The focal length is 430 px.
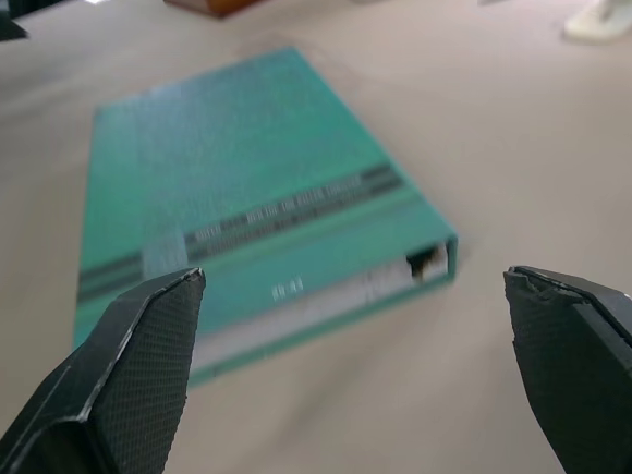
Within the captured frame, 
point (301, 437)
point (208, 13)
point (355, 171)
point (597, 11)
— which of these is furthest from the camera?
point (208, 13)

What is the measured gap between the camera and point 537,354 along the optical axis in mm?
85

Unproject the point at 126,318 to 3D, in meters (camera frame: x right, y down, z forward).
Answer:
(-0.030, 0.013, 0.069)

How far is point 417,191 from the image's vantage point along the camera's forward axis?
19.9cm

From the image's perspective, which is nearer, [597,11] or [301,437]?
[301,437]

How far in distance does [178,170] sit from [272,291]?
113 mm

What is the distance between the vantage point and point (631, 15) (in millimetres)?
313

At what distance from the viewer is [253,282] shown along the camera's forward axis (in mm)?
178

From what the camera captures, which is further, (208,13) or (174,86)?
(208,13)

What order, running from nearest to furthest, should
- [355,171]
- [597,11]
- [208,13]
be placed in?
[355,171] < [597,11] < [208,13]

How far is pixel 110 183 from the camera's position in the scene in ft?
0.815

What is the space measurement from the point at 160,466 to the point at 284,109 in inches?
9.21

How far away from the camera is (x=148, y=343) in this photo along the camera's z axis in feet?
0.231

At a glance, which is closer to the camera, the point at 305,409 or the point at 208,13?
the point at 305,409

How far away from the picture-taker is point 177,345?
0.275 feet

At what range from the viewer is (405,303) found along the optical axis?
19.4cm

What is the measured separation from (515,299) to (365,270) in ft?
0.263

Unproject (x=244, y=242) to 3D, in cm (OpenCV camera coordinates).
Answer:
(-3.3, 0.2, 19.6)

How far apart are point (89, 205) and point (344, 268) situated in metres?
0.154

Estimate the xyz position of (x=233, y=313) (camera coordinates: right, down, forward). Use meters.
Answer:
(-0.032, 0.030, 0.169)

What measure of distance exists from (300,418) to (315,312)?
0.041 meters

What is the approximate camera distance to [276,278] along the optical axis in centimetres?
17.7

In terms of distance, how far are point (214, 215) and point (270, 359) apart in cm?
7.6
